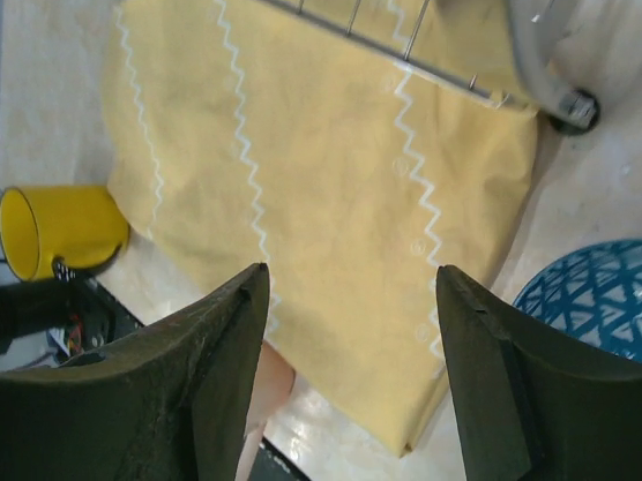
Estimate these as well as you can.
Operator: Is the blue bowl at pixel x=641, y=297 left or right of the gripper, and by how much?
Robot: 131 millimeters to the right.
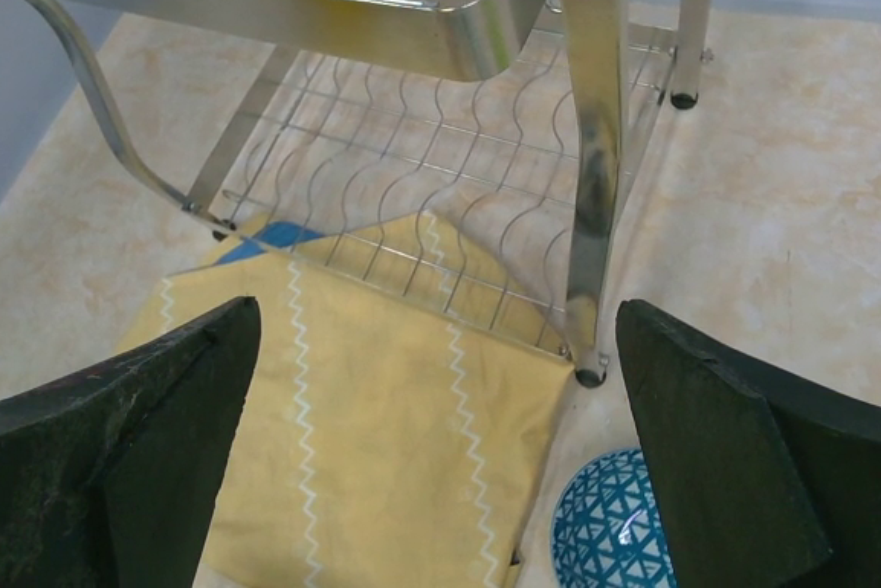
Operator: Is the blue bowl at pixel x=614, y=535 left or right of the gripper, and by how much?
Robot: 113 millimeters to the right.
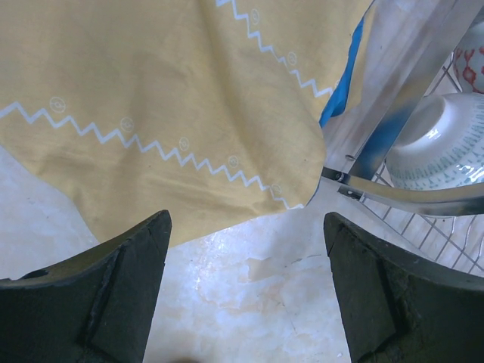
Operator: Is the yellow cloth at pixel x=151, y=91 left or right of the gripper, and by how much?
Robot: 74 millimeters to the left.
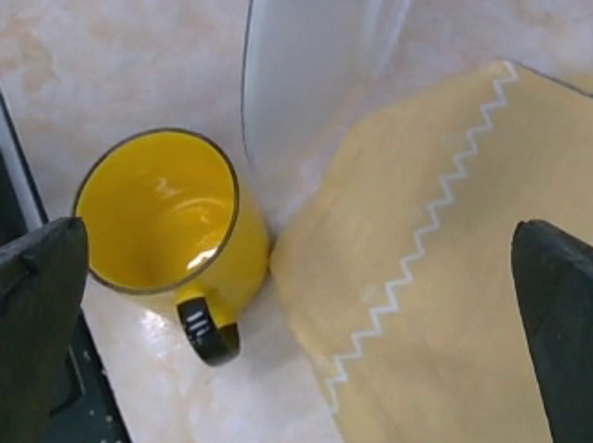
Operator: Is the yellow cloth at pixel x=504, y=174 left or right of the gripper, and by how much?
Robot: 110 millimeters to the right.
